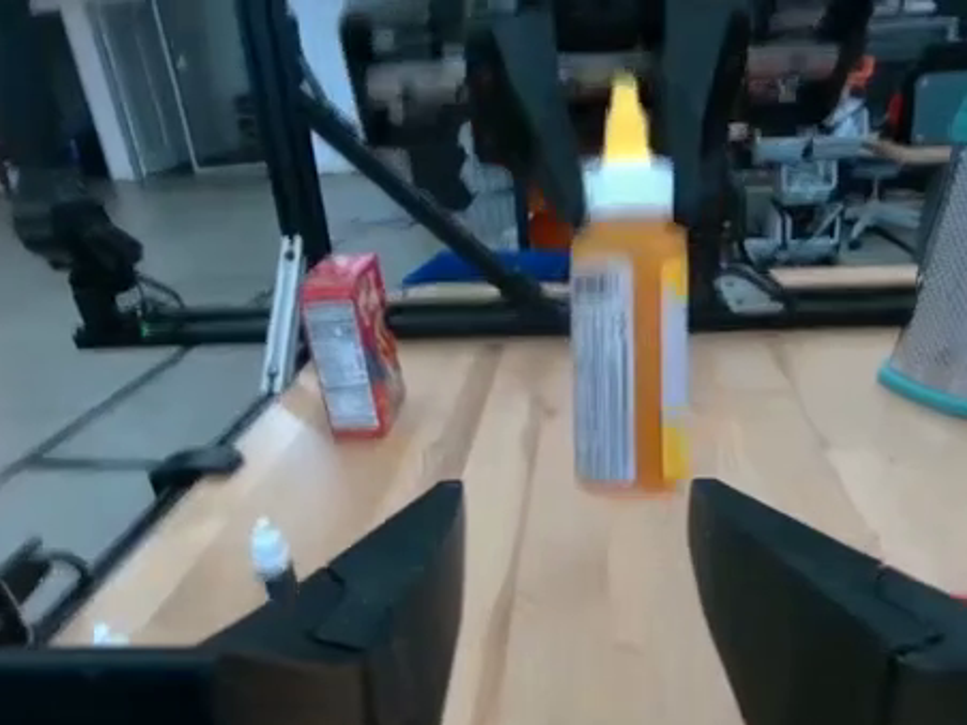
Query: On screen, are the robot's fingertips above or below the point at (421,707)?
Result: The robot's fingertips appear above the point at (421,707) in the frame.
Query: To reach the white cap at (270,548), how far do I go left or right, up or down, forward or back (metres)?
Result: 0.128 metres left, 0.139 metres down and 0.196 metres forward in the gripper frame.
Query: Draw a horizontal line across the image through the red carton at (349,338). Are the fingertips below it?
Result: Yes.
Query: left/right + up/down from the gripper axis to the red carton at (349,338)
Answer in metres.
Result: The in-plane displacement from the gripper axis to the red carton at (349,338) amounts to 0.120 metres left and 0.080 metres down.
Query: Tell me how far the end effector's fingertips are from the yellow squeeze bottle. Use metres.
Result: About 0.099 metres straight-line.
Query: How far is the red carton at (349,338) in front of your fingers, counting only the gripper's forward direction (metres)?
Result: 0.362 metres in the pointing direction.
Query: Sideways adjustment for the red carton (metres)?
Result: Estimate: 0.120 metres left.
